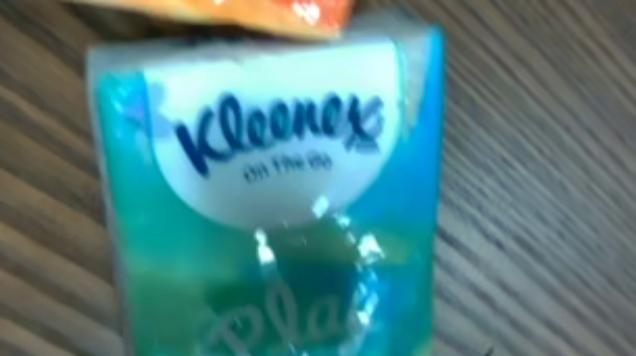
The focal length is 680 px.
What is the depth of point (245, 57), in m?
0.090
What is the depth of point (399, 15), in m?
0.124
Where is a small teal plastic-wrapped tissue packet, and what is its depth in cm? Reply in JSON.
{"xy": [270, 138], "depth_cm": 9.4}
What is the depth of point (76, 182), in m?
0.120
